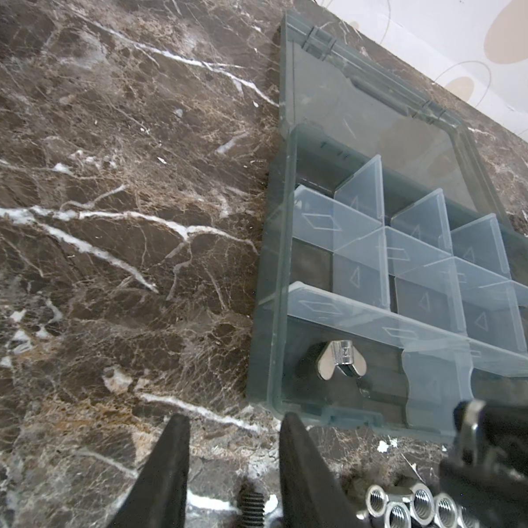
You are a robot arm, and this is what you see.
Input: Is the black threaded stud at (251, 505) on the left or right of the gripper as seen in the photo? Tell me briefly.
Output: Easy: right.
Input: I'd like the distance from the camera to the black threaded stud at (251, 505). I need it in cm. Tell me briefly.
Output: Looks like 17.0cm.
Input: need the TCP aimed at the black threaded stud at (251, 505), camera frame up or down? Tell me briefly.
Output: Down, in its own frame.
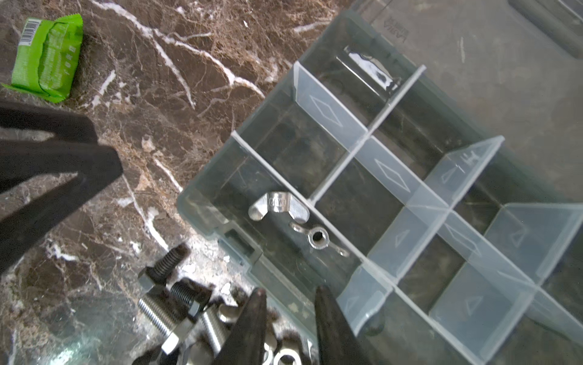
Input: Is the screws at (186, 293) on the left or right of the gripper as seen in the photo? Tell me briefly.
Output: Easy: left.
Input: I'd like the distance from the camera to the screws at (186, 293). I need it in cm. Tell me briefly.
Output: Looks like 17.9cm.
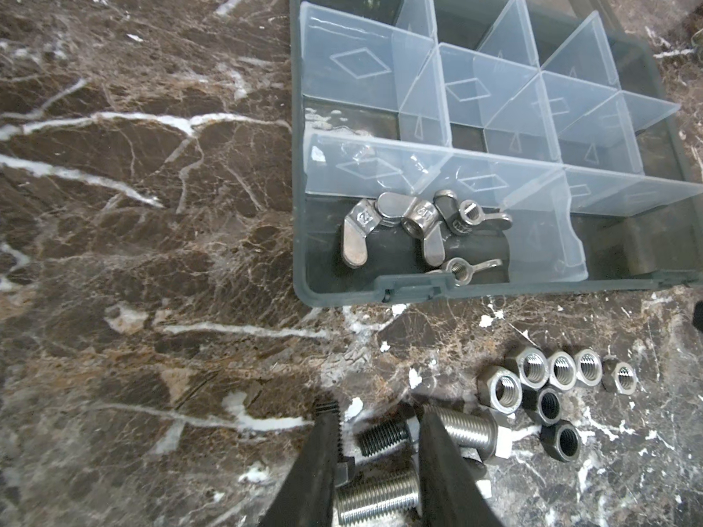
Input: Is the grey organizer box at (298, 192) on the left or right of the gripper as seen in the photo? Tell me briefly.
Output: Easy: left.
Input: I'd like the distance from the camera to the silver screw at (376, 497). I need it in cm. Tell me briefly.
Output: Looks like 14.2cm.
